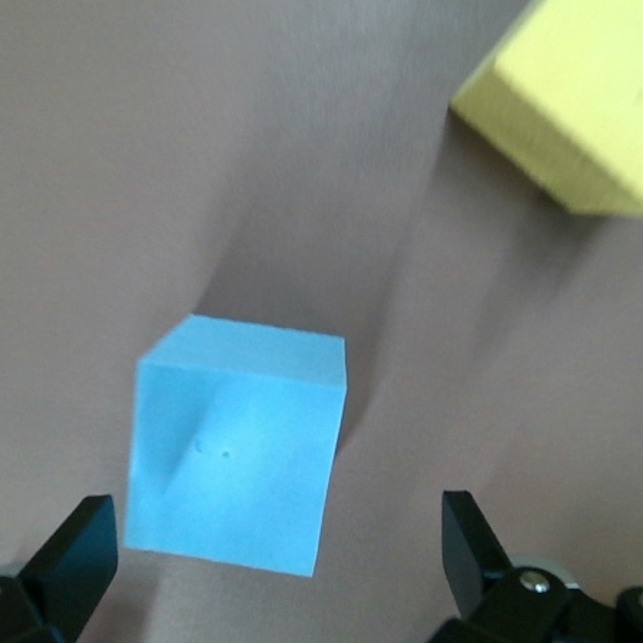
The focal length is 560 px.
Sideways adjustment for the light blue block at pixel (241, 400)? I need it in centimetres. left 1.0
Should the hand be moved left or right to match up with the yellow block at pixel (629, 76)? right
